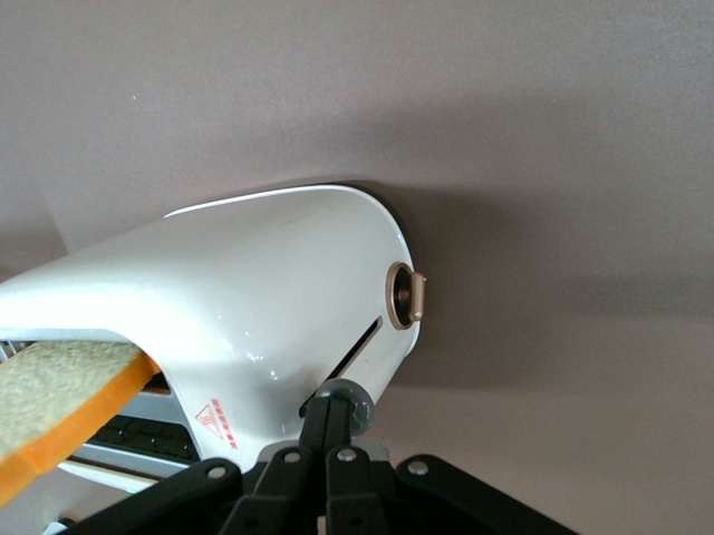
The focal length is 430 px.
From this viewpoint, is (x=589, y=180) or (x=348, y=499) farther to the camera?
(x=589, y=180)

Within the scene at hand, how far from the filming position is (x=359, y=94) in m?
0.261

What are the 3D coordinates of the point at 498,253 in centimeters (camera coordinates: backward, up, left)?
(-26.4, 0.9, -8.4)

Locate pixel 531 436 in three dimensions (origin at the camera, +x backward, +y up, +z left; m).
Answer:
(-0.304, -0.120, -0.121)

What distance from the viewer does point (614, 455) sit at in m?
0.284

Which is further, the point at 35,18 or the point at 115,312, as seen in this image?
the point at 35,18

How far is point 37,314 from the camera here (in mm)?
201

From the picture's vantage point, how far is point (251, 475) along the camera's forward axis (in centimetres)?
10.8

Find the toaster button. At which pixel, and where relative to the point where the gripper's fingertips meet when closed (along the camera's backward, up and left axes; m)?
(362,414), offset (-0.001, 0.000, -0.010)

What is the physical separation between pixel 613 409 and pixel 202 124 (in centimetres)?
34.4

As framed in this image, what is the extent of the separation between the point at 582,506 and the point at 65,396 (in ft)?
1.102

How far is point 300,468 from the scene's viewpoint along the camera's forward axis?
0.106 meters

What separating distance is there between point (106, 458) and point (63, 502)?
709 mm

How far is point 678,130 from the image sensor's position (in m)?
0.205

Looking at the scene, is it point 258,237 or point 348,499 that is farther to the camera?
point 258,237

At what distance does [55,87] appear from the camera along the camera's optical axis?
0.364 metres

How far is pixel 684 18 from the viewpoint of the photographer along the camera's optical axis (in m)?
0.189

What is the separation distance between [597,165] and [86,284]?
0.254m
